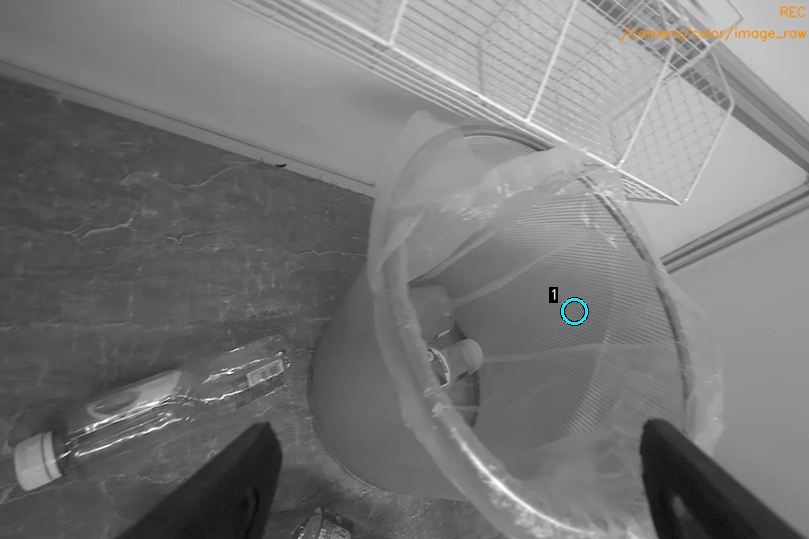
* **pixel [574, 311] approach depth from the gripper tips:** 0.243 meters
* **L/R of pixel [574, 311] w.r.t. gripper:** Right
